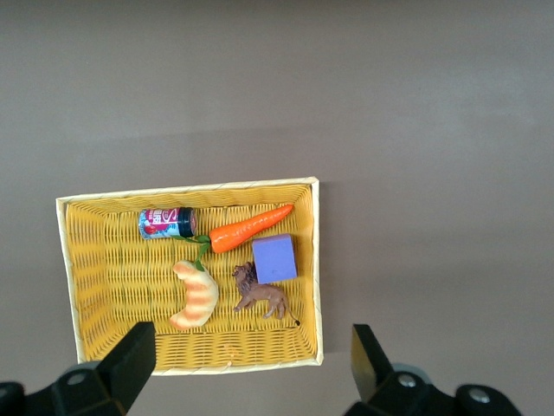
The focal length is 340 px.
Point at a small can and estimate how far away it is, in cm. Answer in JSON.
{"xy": [176, 221], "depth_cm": 50.9}
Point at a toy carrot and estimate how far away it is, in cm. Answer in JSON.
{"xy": [226, 237], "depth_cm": 52.6}
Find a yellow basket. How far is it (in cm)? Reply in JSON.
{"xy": [124, 283], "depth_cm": 56.7}
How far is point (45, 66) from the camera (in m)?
0.54
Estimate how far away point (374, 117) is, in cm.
54.5
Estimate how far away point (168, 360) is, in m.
0.54
